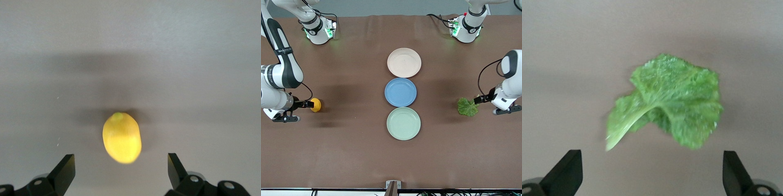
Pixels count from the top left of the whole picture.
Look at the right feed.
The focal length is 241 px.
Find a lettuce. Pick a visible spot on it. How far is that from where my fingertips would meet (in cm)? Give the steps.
Where the fingertips would meet: pixel (652, 164), depth ≈ 16.4 cm
Lettuce: pixel (672, 105), depth ≈ 31.5 cm
Forward = object depth - fingertip depth = 31.5 - 16.4 = 15.1 cm
Right of the fingertips ≈ 1.7 cm
Down from the fingertips ≈ -2.1 cm
Distance = √(forward² + right² + down²) = √(15.1² + 1.7² + (-2.1)²) = 15.3 cm
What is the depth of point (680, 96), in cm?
31.6
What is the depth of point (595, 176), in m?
0.355
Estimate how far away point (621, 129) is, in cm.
32.0
